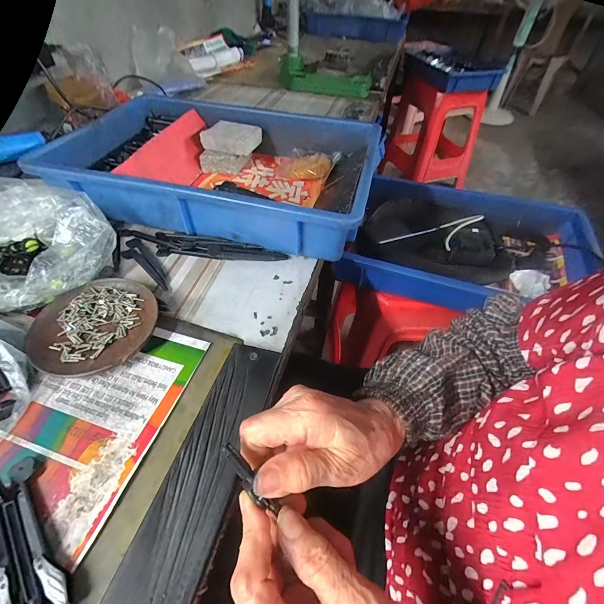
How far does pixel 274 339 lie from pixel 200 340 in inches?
2.94

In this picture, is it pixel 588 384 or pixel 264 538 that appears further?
pixel 588 384

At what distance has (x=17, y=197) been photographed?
13.97 inches

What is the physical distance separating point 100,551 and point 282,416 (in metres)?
0.153

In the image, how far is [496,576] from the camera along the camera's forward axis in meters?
0.200

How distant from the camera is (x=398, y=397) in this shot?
246 millimetres

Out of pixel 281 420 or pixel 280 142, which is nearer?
pixel 281 420

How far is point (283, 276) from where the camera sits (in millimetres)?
391

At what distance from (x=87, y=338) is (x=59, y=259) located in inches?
3.86

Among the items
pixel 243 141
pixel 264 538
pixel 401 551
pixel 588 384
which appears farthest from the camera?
pixel 243 141

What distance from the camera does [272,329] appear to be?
1.101 feet

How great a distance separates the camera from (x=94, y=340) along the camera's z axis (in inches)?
12.21

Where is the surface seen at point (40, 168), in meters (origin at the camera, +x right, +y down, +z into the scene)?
(-0.331, -0.169, 0.402)

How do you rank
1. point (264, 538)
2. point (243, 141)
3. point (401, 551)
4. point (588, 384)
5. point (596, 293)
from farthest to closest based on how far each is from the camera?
1. point (243, 141)
2. point (401, 551)
3. point (596, 293)
4. point (588, 384)
5. point (264, 538)

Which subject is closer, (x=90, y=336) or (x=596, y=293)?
(x=596, y=293)

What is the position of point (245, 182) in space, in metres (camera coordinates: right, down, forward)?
(-0.097, -0.205, 0.544)

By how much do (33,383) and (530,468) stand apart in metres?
0.391

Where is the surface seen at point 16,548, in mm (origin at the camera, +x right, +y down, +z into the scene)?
(-182, 157, 203)

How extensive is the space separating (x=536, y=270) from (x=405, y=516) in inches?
19.83

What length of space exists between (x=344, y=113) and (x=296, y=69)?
0.995 ft

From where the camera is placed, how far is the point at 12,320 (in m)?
0.329

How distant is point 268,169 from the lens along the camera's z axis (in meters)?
0.574

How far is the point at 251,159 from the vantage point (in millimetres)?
603
